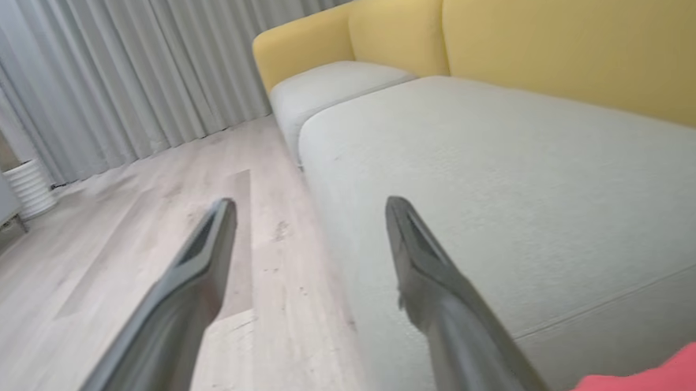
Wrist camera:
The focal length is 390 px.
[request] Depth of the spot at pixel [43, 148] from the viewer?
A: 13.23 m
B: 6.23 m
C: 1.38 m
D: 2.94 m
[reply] D
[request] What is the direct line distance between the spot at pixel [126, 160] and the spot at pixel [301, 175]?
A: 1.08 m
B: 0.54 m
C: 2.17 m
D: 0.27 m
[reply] C
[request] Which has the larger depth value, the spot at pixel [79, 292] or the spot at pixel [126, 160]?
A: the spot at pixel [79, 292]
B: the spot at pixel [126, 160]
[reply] B
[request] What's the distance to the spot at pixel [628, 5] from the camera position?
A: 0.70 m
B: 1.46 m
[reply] A
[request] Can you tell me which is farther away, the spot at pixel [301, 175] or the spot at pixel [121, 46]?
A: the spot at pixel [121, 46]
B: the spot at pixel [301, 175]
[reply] A
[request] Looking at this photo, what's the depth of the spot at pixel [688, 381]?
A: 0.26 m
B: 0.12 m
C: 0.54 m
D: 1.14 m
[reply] A
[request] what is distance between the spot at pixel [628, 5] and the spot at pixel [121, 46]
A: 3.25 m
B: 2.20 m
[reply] A
